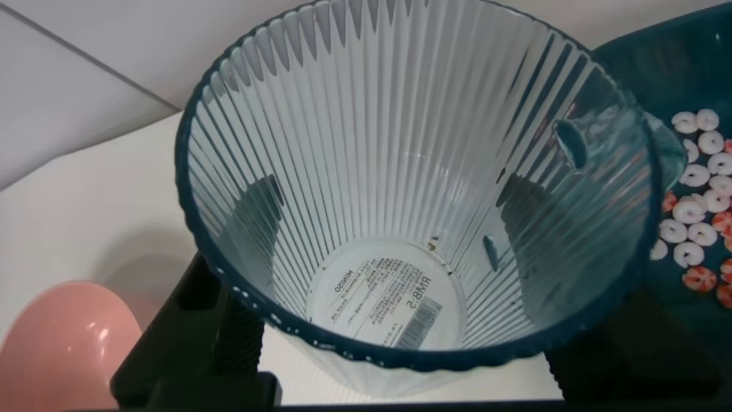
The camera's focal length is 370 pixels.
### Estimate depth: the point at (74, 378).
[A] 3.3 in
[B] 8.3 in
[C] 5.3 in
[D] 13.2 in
D

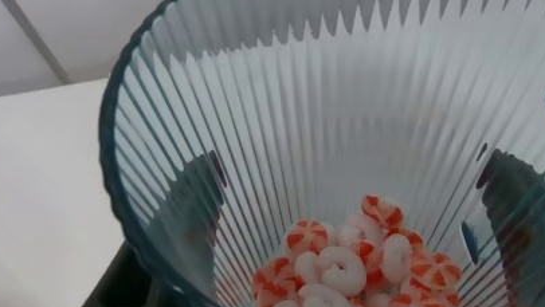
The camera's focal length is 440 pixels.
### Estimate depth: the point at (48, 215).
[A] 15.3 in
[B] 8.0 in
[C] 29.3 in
B

